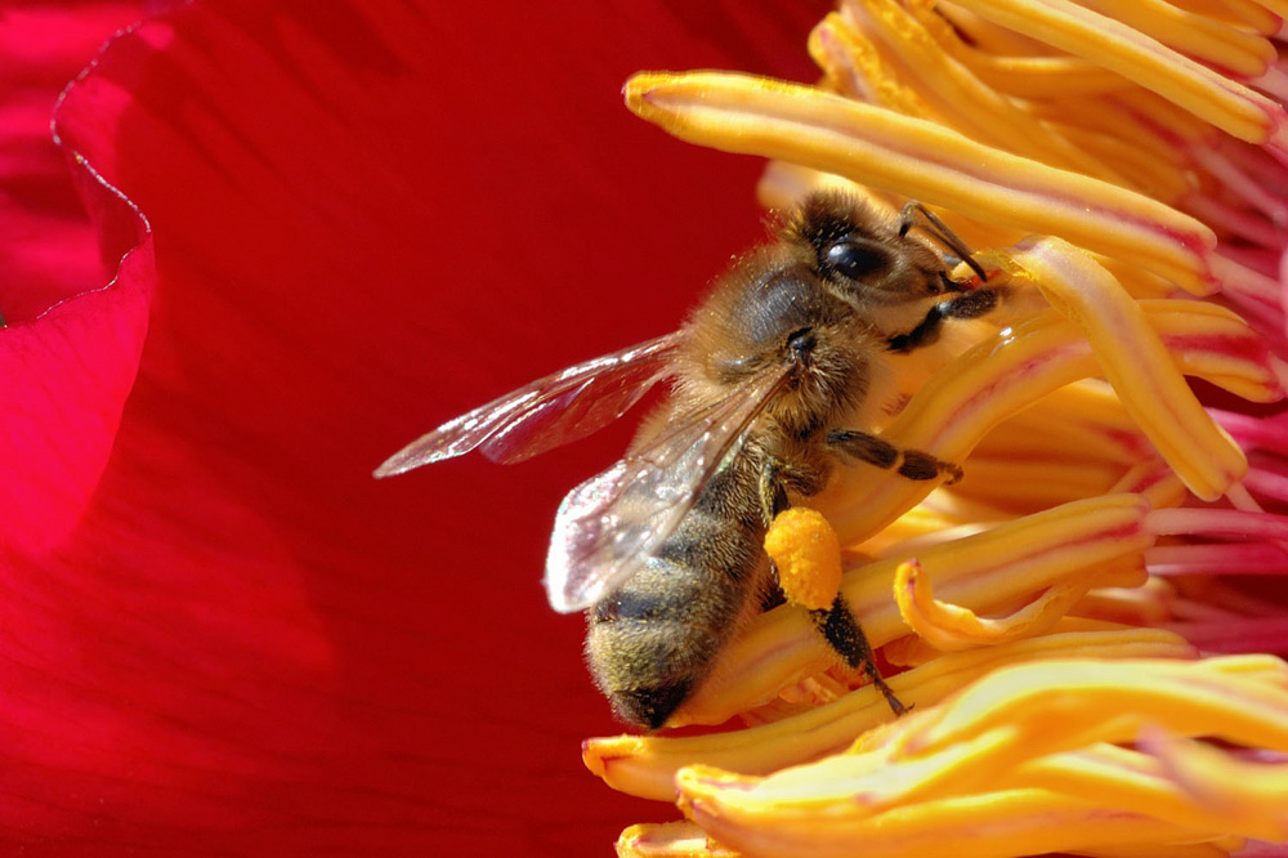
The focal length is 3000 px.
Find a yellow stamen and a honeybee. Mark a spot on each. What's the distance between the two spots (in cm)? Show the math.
Yellow stamen: pixel (845, 711), depth ~ 6.9 cm
Honeybee: pixel (727, 439), depth ~ 6.7 cm
Difference in the image plane ~ 0.7 cm
Depth difference = 6.9 - 6.7 = 0.2 cm
Straight-line distance = sqrt(difference in the image plane**2 + depth difference**2) = sqrt(0.7**2 + 0.2**2) = 0.7 cm
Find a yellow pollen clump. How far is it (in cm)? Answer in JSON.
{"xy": [805, 557], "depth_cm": 6.8}
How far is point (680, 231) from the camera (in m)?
0.086
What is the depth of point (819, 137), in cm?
7.1
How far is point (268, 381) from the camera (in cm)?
7.9
